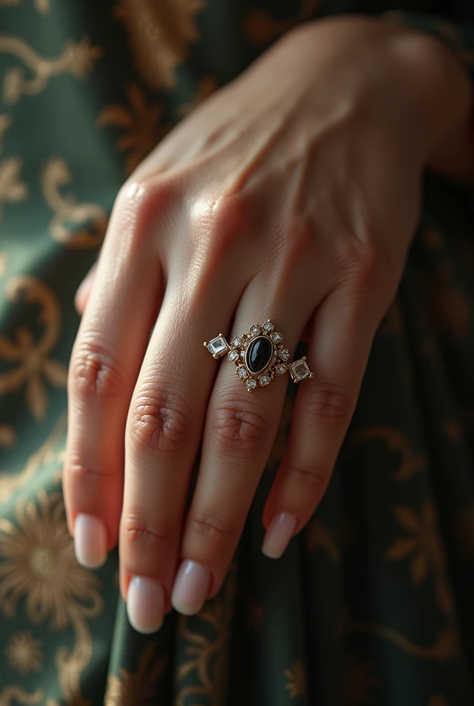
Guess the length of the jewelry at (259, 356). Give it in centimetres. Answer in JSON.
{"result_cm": 2.8}

